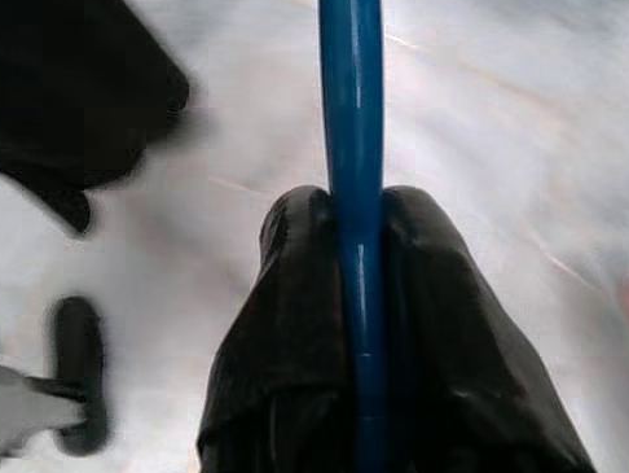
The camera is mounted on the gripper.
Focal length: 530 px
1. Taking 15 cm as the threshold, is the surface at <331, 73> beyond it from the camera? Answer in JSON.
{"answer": false}
